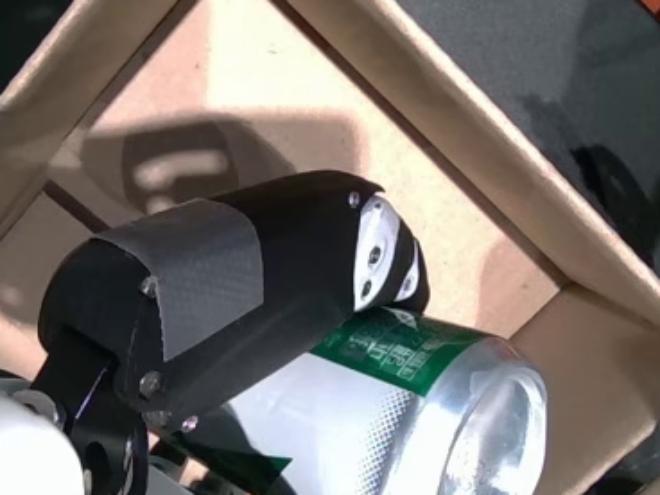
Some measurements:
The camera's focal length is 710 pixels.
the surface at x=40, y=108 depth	0.21 m
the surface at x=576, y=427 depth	0.25 m
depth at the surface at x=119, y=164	0.27 m
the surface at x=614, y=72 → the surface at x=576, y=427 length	0.14 m
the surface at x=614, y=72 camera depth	0.28 m
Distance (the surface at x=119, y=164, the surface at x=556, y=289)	0.19 m
